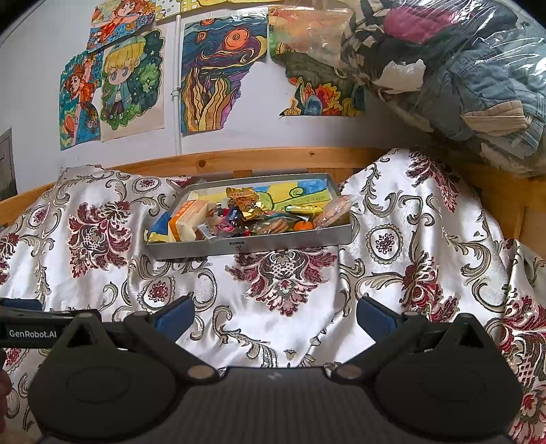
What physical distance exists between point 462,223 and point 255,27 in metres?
0.711

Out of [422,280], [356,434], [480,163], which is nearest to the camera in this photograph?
[356,434]

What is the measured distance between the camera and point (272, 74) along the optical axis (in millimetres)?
592

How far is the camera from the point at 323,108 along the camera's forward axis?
62.0 centimetres

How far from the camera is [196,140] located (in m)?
0.662

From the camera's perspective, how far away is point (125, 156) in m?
0.678

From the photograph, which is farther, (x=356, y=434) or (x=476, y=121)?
(x=476, y=121)

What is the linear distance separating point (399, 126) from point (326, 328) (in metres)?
0.623

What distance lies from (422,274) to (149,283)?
384 mm

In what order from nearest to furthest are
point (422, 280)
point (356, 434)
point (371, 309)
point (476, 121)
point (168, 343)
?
point (356, 434) < point (168, 343) < point (371, 309) < point (422, 280) < point (476, 121)

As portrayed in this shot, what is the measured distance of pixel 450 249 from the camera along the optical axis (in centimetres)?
29.3

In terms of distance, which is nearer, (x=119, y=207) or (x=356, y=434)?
(x=356, y=434)

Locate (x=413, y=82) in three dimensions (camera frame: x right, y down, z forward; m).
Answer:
(0.242, -0.272, 0.336)

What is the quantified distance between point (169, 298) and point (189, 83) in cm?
60.0

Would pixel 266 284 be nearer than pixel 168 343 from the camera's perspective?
No

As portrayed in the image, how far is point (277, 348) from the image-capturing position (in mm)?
266

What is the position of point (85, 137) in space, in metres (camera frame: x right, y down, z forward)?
(-0.673, -0.351, 0.652)

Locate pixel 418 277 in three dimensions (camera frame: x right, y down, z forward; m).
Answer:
(0.156, 0.045, 0.244)

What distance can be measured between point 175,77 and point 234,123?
0.793 ft

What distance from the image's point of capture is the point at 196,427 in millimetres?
36

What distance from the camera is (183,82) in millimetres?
598

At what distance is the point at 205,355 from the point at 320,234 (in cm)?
24.1

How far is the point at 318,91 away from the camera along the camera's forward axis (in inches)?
23.75
